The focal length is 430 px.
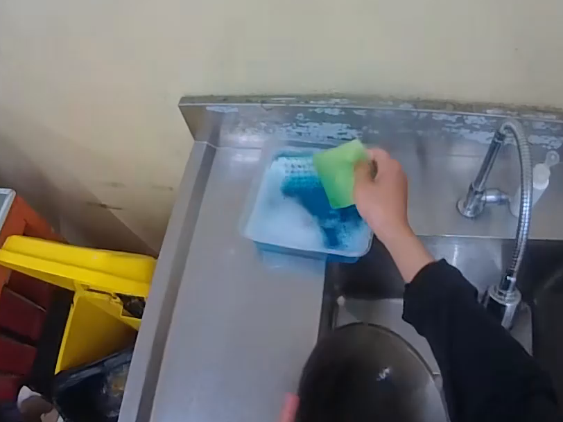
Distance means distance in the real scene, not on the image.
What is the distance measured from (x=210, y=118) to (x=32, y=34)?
38.0 centimetres

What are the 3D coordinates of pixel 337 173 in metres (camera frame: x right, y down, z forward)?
(0.074, -0.050, 0.562)

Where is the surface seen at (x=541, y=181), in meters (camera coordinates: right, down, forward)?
(0.382, -0.039, 0.547)

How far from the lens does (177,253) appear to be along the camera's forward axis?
0.680 meters

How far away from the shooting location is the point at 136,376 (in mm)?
574

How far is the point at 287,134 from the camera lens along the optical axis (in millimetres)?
732

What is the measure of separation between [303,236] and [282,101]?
220 mm

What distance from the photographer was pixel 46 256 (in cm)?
66.4

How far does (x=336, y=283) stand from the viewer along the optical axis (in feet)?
2.751

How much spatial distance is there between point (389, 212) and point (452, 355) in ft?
0.580

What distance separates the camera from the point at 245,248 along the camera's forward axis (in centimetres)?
67.8

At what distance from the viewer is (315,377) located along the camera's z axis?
0.467 meters

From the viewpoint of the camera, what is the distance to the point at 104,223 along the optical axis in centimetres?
121.8

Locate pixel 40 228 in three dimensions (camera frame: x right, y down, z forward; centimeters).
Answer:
(-58.0, 5.0, 91.7)

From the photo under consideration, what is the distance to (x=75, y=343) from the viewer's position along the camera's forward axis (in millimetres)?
951

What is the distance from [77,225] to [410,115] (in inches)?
42.07
